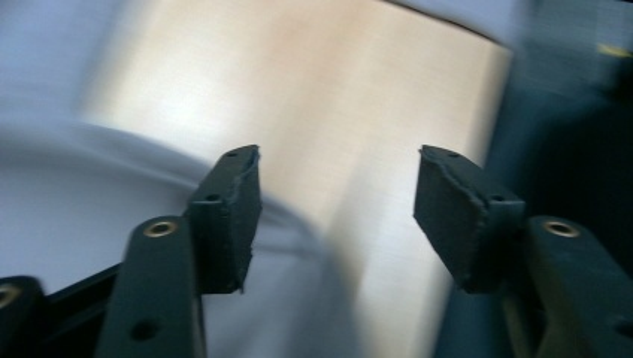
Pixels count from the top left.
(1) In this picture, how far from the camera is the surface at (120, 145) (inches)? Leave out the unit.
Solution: 7.1
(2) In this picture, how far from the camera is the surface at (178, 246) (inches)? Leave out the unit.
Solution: 2.7
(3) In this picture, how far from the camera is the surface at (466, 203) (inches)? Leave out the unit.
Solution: 3.2
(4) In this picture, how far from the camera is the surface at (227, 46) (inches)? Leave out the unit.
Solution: 8.4
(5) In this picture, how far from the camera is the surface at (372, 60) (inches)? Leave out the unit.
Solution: 8.6
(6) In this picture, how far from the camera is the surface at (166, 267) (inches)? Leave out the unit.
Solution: 2.5
